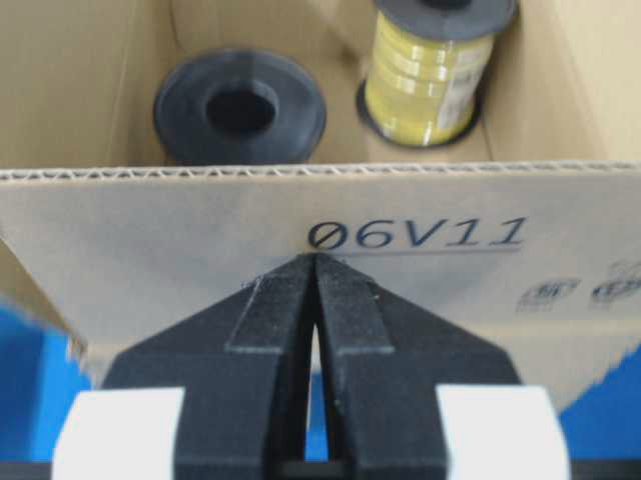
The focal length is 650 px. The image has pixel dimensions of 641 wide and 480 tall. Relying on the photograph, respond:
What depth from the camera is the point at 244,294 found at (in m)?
0.13

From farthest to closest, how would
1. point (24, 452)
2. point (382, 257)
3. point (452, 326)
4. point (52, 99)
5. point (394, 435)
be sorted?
point (24, 452), point (52, 99), point (382, 257), point (452, 326), point (394, 435)

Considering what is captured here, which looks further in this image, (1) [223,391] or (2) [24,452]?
(2) [24,452]

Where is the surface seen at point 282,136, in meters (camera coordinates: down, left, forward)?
(-0.048, 0.014, 0.275)

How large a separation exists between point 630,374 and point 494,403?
299mm

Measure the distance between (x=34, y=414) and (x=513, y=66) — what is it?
31.0 centimetres

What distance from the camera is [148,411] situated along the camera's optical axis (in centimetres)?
8.1

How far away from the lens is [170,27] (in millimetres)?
398

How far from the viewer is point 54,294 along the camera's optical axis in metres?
0.17

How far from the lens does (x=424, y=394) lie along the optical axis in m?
0.08

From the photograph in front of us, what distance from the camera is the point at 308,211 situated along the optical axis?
141 millimetres

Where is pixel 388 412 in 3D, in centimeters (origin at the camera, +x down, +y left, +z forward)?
(2.0, -0.9, 8.1)

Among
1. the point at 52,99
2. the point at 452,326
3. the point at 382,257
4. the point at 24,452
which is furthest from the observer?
the point at 24,452

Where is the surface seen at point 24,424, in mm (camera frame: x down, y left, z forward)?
(86, 142, 317)

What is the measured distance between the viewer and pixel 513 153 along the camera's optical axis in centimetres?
36.2

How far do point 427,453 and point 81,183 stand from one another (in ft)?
0.29

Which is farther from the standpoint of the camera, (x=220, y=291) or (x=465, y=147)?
(x=465, y=147)

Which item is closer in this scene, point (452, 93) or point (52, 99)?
point (52, 99)

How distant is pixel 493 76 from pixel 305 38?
12.0 centimetres

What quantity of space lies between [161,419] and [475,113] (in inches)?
14.43

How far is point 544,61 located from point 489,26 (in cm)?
3.3

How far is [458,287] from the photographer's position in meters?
0.17

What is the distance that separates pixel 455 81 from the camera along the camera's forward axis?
347mm
